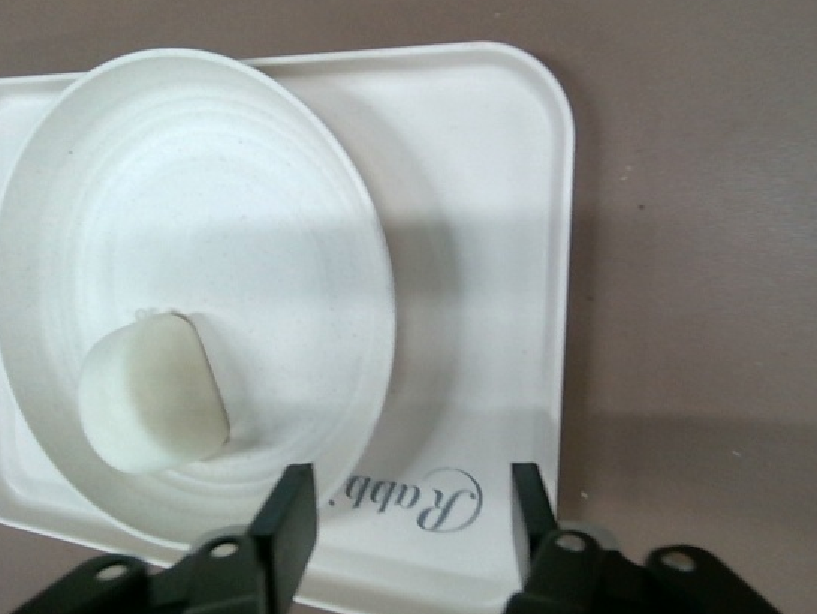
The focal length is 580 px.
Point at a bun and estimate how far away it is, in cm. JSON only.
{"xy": [150, 394], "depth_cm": 22.0}
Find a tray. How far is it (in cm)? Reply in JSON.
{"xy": [476, 217], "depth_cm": 21.5}
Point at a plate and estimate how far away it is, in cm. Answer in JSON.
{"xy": [237, 204], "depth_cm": 24.6}
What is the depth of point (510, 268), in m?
0.212
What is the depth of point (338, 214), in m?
0.231
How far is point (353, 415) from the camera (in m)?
0.235
